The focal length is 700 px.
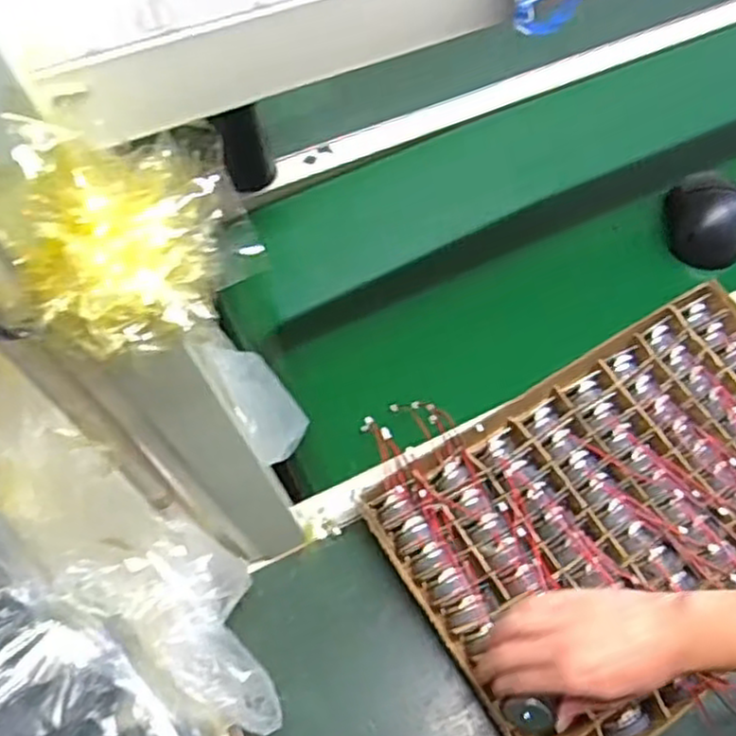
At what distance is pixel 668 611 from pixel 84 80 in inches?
16.86

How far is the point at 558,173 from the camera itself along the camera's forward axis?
3.334 ft

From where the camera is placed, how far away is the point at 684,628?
1.361 feet

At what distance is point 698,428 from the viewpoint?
0.653 metres

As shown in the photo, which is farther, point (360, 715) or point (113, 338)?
point (360, 715)

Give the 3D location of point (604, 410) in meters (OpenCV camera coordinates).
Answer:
(0.239, 0.043, 0.674)

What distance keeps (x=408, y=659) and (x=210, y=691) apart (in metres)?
0.185

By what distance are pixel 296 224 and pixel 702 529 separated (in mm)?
612

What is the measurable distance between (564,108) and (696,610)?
0.823 meters

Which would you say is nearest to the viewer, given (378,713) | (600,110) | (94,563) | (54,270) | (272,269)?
(54,270)

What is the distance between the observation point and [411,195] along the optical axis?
953 millimetres

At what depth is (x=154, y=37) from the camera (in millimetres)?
300

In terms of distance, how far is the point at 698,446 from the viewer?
0.641 metres

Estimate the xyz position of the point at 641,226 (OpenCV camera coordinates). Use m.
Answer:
(0.343, -0.176, 0.841)

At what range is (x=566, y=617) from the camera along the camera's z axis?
1.492ft

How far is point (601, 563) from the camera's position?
0.598 m

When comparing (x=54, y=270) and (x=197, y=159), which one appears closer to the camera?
(x=54, y=270)

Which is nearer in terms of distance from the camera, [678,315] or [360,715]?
[360,715]

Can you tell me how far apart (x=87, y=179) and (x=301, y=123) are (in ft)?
2.527

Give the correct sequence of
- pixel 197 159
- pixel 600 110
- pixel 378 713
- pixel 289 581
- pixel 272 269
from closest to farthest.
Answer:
1. pixel 197 159
2. pixel 378 713
3. pixel 289 581
4. pixel 272 269
5. pixel 600 110

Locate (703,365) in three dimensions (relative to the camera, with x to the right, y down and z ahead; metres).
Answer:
(0.351, -0.003, 0.686)

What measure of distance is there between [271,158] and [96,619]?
1.970 ft

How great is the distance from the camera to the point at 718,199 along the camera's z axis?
0.782 metres
